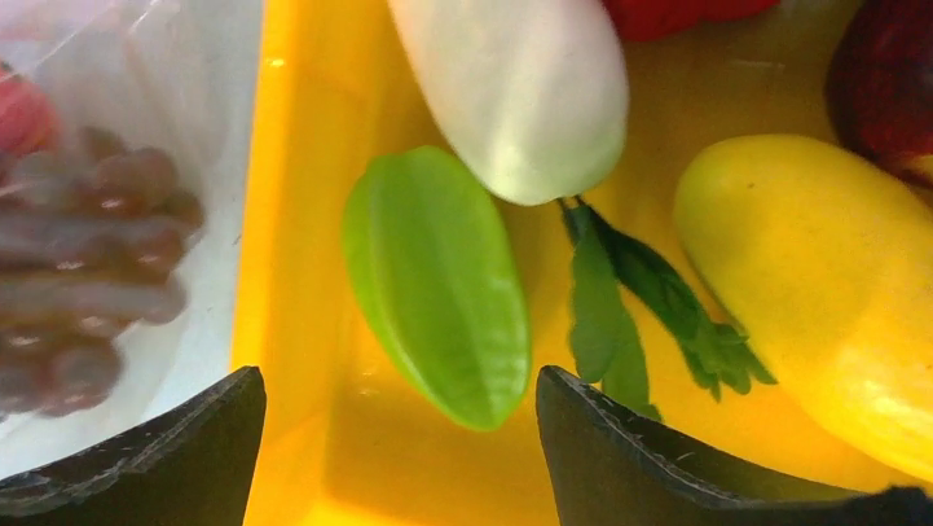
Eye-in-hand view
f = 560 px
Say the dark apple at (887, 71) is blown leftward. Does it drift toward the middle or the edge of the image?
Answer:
The middle.
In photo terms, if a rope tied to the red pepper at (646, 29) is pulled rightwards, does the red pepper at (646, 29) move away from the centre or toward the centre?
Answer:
Away from the centre.
